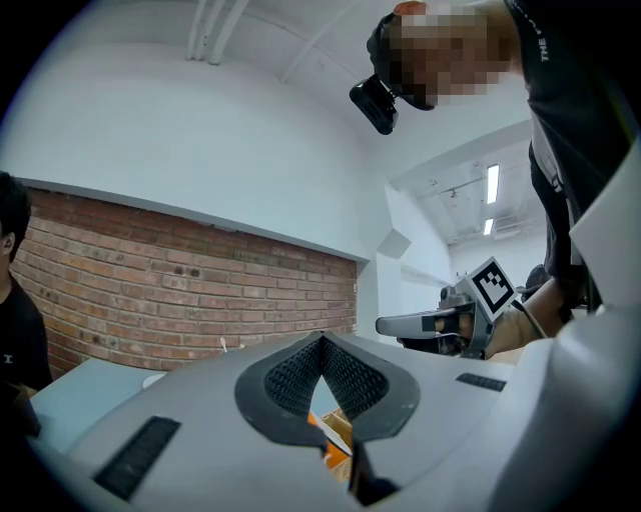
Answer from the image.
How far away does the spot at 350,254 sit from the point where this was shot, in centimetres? 101
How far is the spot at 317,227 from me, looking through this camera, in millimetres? 859
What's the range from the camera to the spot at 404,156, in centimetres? 112
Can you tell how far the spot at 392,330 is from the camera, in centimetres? 18
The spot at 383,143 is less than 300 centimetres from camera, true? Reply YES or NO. YES
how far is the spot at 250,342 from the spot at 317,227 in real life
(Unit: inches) 28
